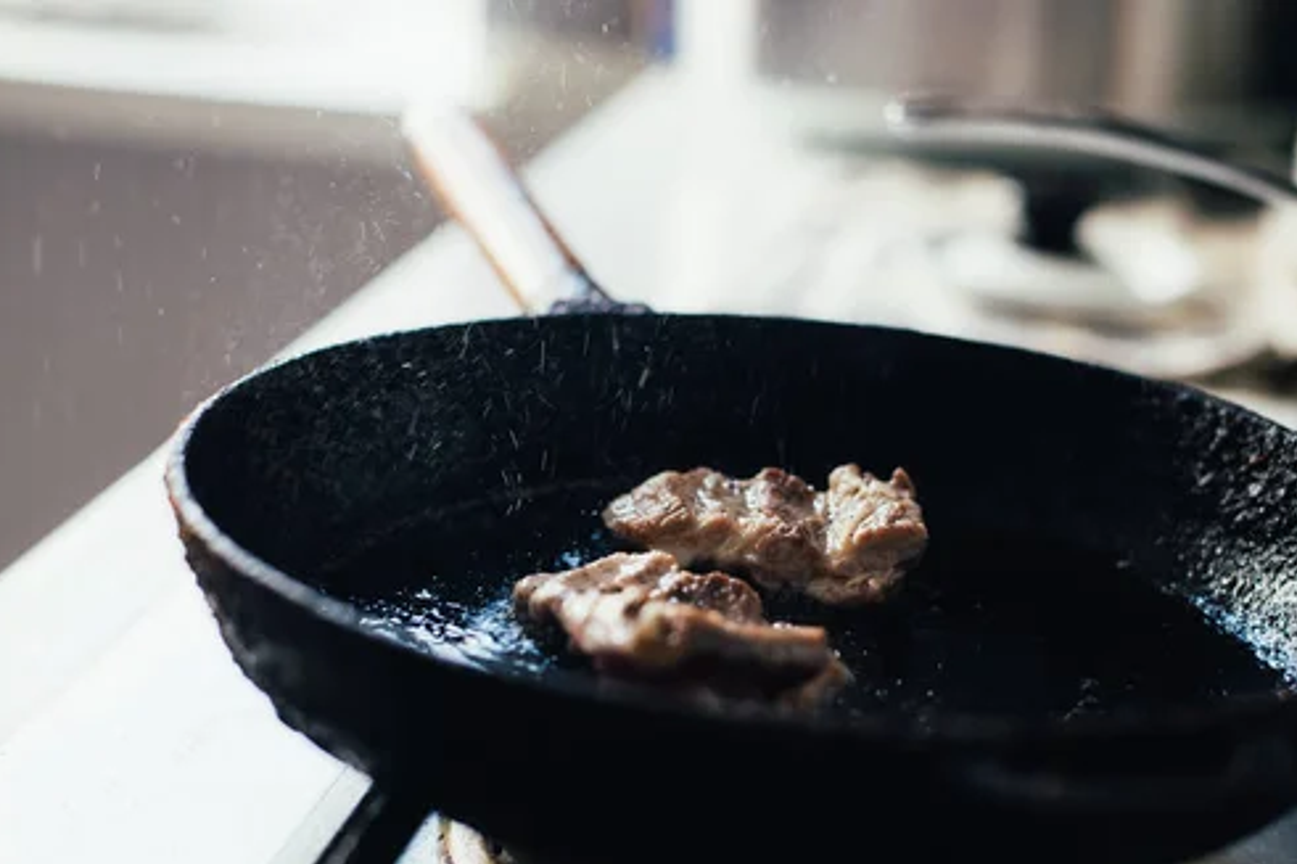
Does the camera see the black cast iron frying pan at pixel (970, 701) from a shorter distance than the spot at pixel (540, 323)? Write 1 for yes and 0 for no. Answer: 1
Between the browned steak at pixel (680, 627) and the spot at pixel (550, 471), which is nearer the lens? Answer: The browned steak at pixel (680, 627) sits closer.
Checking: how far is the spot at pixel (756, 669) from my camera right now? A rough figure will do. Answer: I'd say 49 cm.
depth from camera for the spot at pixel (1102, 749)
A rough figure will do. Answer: Maybe 41 cm.
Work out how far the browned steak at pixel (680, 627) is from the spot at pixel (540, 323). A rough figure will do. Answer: About 16 cm apart.
